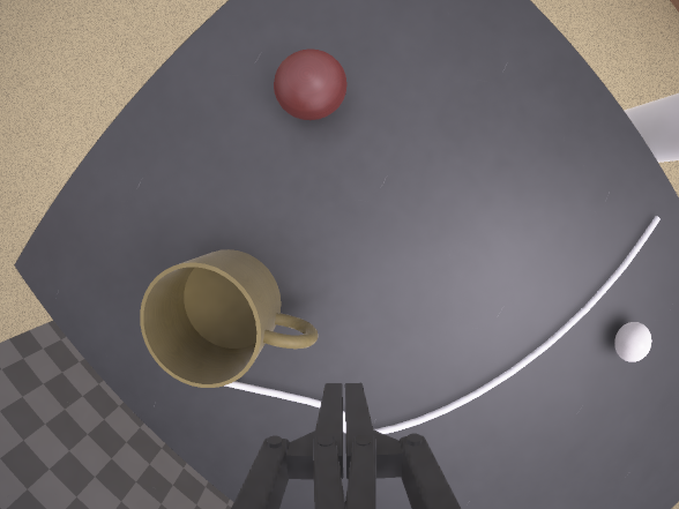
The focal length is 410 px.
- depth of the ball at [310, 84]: 10.6 inches
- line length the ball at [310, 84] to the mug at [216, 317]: 8.3 inches
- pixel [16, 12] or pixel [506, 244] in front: pixel [506, 244]
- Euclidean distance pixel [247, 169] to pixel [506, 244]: 9.1 inches
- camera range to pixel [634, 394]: 13.8 inches
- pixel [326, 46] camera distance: 12.5 inches
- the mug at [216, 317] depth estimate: 13.6 inches
